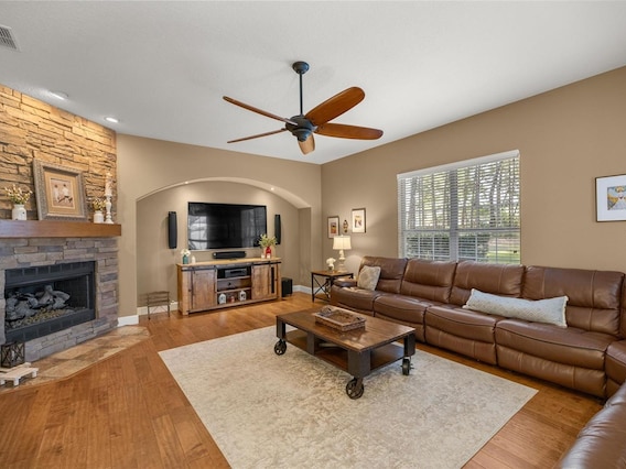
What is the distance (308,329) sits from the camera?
293 centimetres

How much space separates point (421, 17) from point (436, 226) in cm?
307

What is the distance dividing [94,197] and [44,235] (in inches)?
38.7

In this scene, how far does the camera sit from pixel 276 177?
6076 mm

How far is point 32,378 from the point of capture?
288 cm

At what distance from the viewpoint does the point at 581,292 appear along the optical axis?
9.43ft

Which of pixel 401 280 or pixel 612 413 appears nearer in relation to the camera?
pixel 612 413

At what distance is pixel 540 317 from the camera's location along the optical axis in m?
2.88

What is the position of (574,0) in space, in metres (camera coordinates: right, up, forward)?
(1.76, 1.57, 2.01)

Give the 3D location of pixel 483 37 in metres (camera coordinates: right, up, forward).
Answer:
(1.34, 1.55, 2.37)

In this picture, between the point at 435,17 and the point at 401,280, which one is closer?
the point at 435,17

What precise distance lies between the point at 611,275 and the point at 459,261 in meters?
1.56

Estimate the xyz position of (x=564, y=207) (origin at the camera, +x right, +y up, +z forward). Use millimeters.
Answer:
(2749, 294, 3268)

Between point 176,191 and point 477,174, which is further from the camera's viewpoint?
point 176,191

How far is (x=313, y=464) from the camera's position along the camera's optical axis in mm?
1768

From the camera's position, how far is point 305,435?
2018 mm

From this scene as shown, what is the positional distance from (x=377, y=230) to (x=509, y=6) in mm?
3746

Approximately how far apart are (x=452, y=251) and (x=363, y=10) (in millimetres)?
3441

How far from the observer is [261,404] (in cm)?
239

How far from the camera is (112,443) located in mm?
1979

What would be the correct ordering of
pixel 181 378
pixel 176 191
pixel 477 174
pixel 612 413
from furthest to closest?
pixel 176 191
pixel 477 174
pixel 181 378
pixel 612 413

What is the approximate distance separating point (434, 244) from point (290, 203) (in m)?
3.56

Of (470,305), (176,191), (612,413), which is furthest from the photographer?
(176,191)
